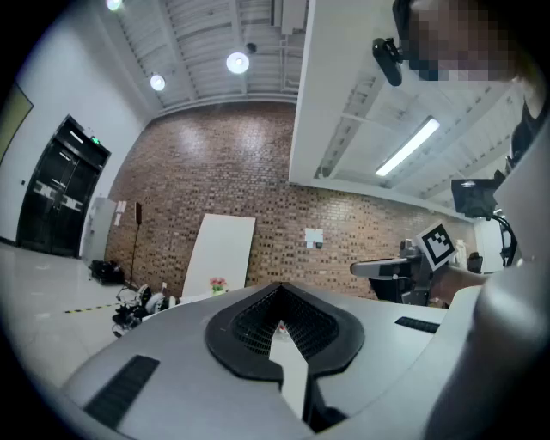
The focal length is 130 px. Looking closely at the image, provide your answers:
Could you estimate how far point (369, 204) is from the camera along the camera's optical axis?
2244 millimetres

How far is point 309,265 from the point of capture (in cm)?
191.8

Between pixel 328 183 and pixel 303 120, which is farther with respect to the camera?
pixel 328 183

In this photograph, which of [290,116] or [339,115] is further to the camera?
[290,116]

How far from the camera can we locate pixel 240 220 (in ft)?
6.559

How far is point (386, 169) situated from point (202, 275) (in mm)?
3116

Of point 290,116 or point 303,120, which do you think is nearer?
point 303,120

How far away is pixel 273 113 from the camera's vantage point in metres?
2.858

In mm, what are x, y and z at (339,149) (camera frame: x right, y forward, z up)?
(994, 1838, 1117)

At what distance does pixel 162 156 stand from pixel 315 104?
354.2 cm

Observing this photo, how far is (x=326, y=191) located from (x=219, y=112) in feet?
11.879

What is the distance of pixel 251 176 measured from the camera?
2.298 meters

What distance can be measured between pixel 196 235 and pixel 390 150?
3.483 meters

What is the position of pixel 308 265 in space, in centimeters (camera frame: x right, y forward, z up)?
(48.9, 191.8, -71.4)

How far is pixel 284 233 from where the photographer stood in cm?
204.1

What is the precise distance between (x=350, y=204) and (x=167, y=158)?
4172 mm

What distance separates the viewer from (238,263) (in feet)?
5.575

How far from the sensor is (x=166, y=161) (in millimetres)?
2380

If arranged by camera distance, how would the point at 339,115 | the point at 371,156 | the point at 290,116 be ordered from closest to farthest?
the point at 339,115
the point at 371,156
the point at 290,116

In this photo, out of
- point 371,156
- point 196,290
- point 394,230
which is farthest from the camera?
point 394,230

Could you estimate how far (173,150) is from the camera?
8.081 ft

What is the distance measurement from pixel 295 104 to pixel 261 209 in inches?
133.64

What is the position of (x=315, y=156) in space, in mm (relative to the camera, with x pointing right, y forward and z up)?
(524, 1634, 850)
